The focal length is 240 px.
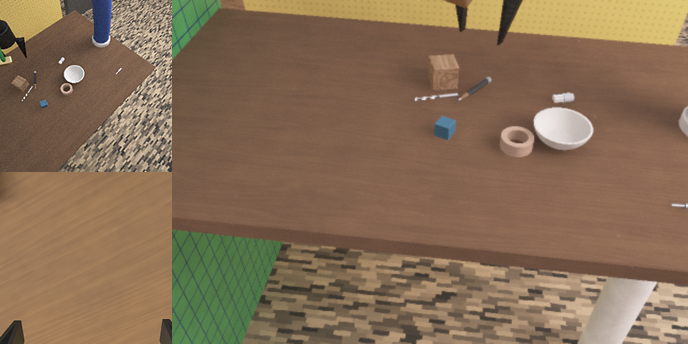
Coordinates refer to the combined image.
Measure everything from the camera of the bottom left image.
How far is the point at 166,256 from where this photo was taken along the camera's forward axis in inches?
6.15

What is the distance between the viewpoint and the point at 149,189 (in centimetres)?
13.8

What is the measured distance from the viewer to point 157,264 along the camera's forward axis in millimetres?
159

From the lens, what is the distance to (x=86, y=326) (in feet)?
0.59

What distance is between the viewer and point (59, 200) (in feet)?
0.46

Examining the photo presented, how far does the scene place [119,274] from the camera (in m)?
0.16

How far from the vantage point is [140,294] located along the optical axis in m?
0.17

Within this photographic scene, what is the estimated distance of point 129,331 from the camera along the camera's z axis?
183 mm

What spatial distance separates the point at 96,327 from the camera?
182mm
